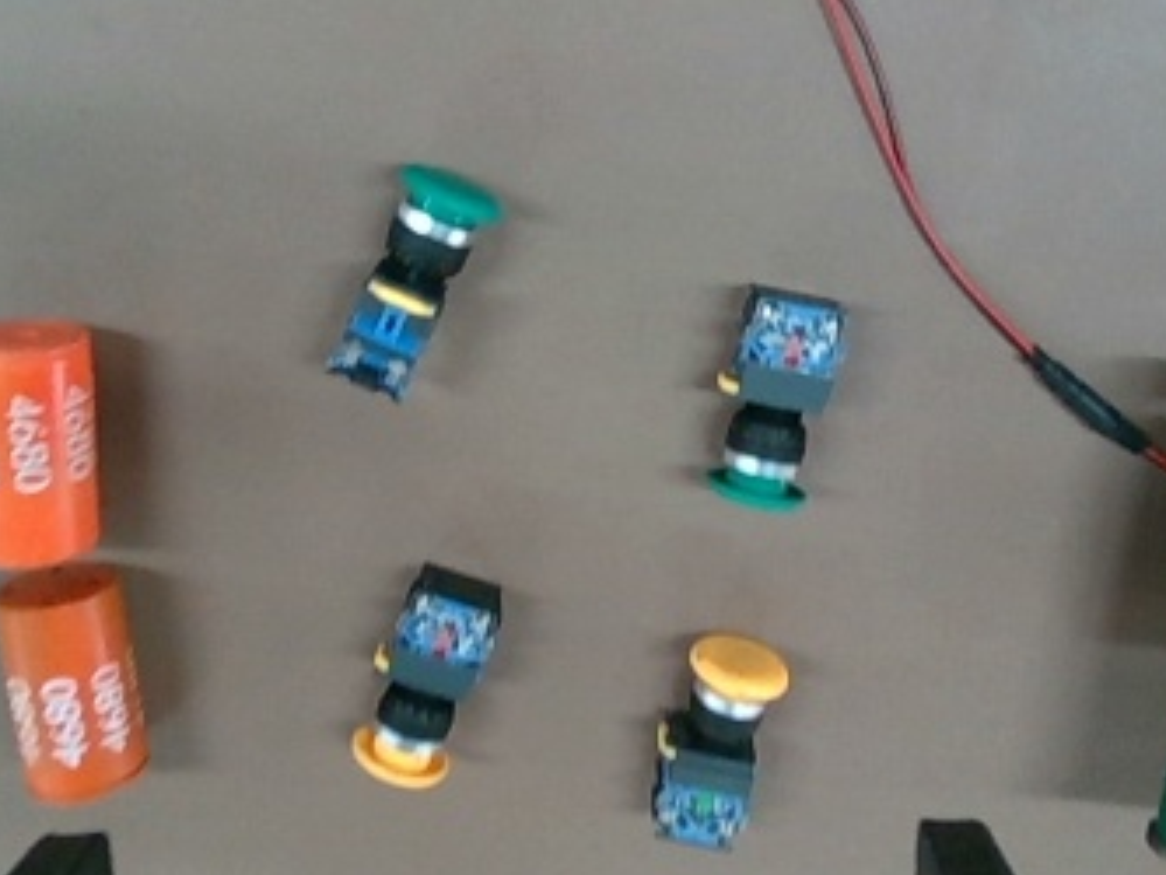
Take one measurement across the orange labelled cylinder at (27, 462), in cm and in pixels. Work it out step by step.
Real span ≈ 8.8 cm
Edge pixels: (20, 322), (33, 566)
Span in pixels = √((33 − 20)² + (566 − 322)²) = 244 px
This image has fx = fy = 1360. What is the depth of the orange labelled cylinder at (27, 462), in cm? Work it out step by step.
Depth = focal length × real span / span in pixels = 1360 × 8.8 / 244 = 49.0 cm
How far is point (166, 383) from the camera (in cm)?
51.2
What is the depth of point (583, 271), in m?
0.50
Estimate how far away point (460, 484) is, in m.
0.52
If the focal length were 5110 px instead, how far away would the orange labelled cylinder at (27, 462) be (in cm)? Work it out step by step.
Depth = focal length × real span / span in pixels = 5110 × 8.8 / 244 = 184.3 cm
